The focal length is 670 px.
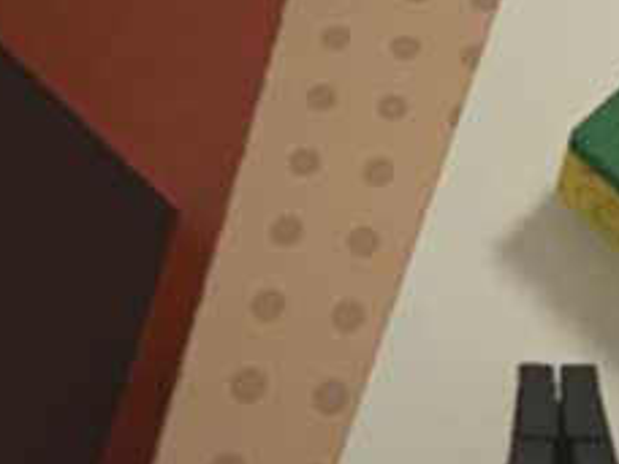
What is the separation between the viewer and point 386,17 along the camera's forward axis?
9.07 inches

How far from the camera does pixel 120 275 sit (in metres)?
0.863

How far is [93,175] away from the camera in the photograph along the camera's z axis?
792mm

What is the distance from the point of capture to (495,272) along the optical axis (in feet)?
0.620

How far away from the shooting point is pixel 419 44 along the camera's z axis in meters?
0.224
